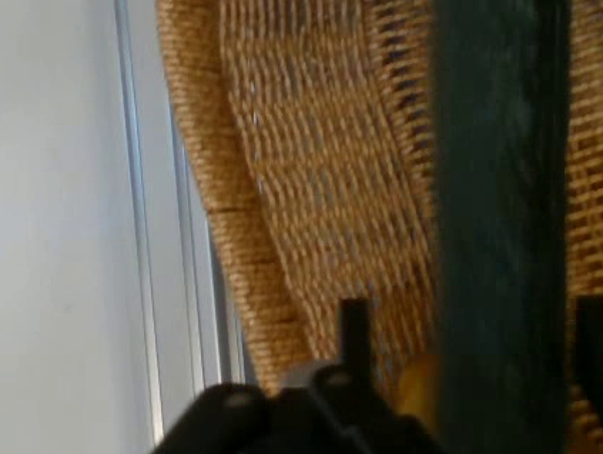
### Estimate depth: pixel [136, 396].
45.9 centimetres.

### how far away is pixel [395, 92] from the camera in this shot
32.7 centimetres.

### What's the distance to pixel [210, 20] from the camera position?
31.7 centimetres.

